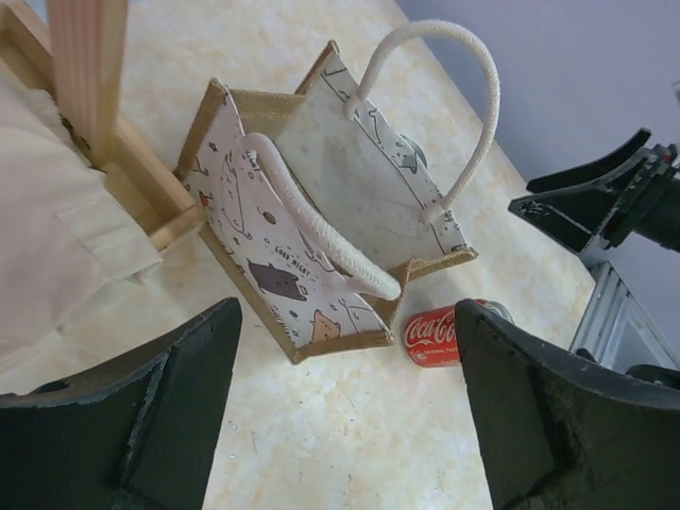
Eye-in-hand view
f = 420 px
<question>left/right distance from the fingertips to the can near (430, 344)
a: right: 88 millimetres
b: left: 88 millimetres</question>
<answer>a</answer>
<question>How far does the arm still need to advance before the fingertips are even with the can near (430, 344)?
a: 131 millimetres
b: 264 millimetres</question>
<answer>a</answer>
